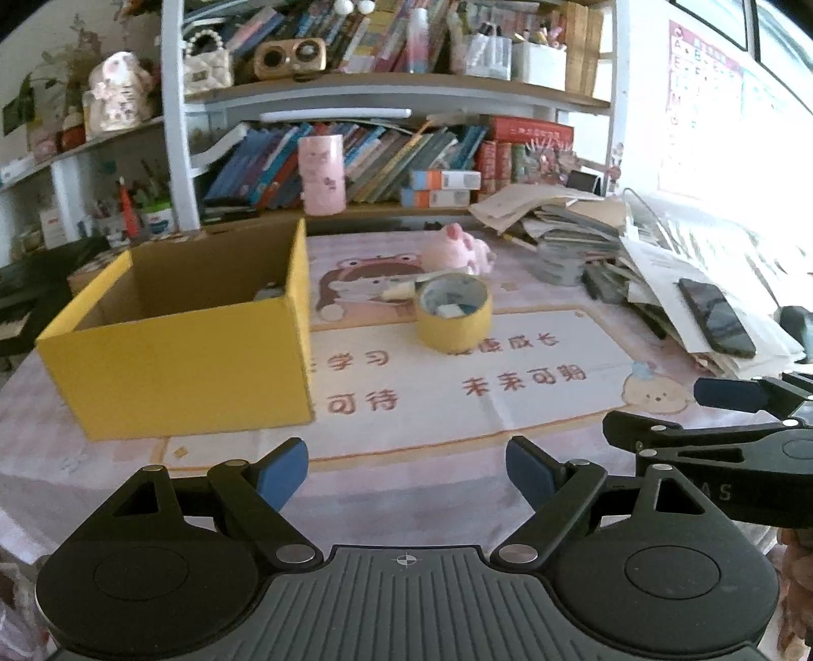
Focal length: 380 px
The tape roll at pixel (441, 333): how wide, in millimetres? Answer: 80 mm.
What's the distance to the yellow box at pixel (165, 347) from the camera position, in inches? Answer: 9.3 in.
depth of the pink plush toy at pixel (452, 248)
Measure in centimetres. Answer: 48.1 cm.
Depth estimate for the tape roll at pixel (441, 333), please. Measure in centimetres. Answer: 38.6 cm.
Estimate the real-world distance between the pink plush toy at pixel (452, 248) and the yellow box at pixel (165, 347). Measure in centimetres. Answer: 36.3 cm.
